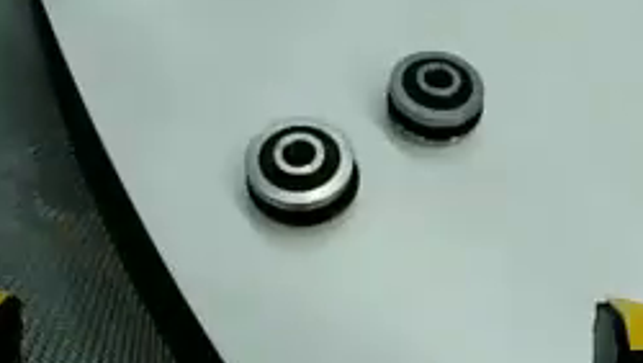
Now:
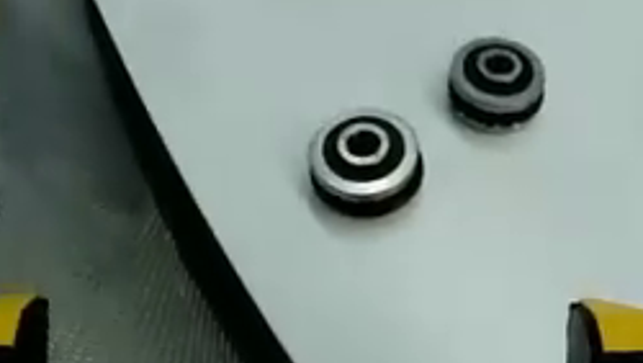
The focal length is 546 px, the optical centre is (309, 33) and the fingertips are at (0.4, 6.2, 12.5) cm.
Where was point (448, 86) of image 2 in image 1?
[387, 98]
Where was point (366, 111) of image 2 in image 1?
[303, 121]
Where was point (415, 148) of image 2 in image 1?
[351, 158]
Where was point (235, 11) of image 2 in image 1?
[179, 16]
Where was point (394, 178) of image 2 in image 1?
[329, 188]
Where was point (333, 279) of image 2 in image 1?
[268, 286]
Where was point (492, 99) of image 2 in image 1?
[430, 112]
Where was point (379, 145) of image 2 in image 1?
[314, 155]
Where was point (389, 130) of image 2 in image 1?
[325, 140]
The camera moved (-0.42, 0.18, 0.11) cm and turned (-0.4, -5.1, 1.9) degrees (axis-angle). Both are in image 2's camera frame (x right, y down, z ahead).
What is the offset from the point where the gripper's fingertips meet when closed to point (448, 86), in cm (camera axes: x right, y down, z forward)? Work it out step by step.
Same point in image 1: (387, 98)
Lens distortion: small
Without the rotation = (387, 98) rotated by (0.4, 5.1, -1.9) degrees = (439, 92)
Disparity in x = 439 - 448 = -9 px, too small to triangulate
Depth by eye ≈ 23.3 cm
Right of the camera ≈ 6.1 cm
Down from the camera ≈ 2.3 cm
Offset = (right, down, depth) - fingertips = (6.1, 2.3, 23.3) - (0.4, 6.2, 12.5) = (5.7, -3.9, 10.8) cm
Between the fingers? no
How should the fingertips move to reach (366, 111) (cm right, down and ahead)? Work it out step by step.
Same point in image 1: (303, 121)
Lens distortion: small
Without the rotation = (303, 121) rotated by (0.4, 5.1, -1.9) degrees = (355, 117)
Disparity in x = 355 - 366 = -11 px
Pixels from centre = 355 - 309 = 46 px
Depth = (focal length × move right - pixels from centre × move ahead) / disparity = (546 × (-0.42) - 46 × 0.11) / (-11) = (-229.32 - 5.06) / (-11) = -234.38 / (-11) = 21.3 cm
Right of the camera = (x - centre x) × depth / focal length = (366 - 309) × 21.3 / 546 = 2.2 cm
Down from the camera = (y - centre y) × depth / focal length = (111 - 33) × 21.3 / 546 = 3.0 cm
Offset = (right, down, depth) - fingertips = (2.2, 3.0, 21.3) - (0.4, 6.2, 12.5) = (1.8, -3.2, 8.8) cm
Between the fingers? no
